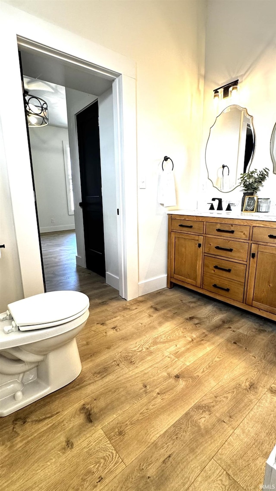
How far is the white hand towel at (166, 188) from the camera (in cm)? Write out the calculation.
Endpoints: (165, 169), (166, 207)
Actual size ≈ 37.5 cm
Size in the image = sqrt((166 - 165)^2 + (207 - 169)^2) = 38 px
Focal length ≈ 220 px
Distance from the camera = focal length * actual size / size in the image = 220 * 37.5 / 38 = 217.1 cm
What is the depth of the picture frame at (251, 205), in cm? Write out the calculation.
Endpoints: (250, 196), (250, 212)
Actual size ≈ 15.6 cm
Size in the image = 212 - 196 = 16 px
Distance from the camera = focal length * actual size / size in the image = 220 * 15.6 / 16 = 214.5 cm
